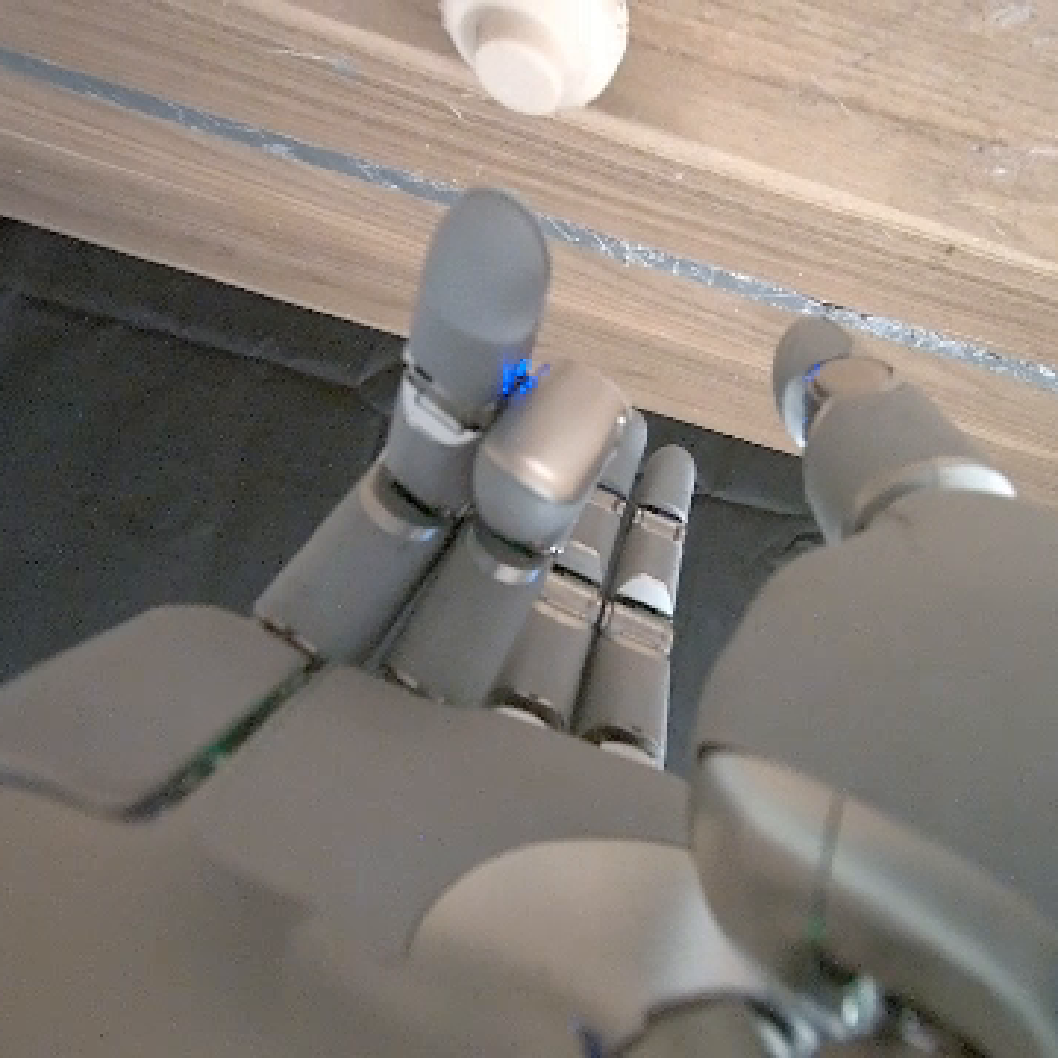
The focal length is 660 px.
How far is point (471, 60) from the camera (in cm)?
17.7
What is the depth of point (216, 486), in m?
0.53
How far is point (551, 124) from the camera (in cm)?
23.1
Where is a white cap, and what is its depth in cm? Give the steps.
Pixel: (545, 45)
Opposite edges: (465, 57), (621, 57)
Span in pixels = 621 - 465 = 156 px
Actual span: about 4.1 cm
Depth = focal length * actual span / span in pixels = 660 * 4.1 / 156 = 17.3 cm
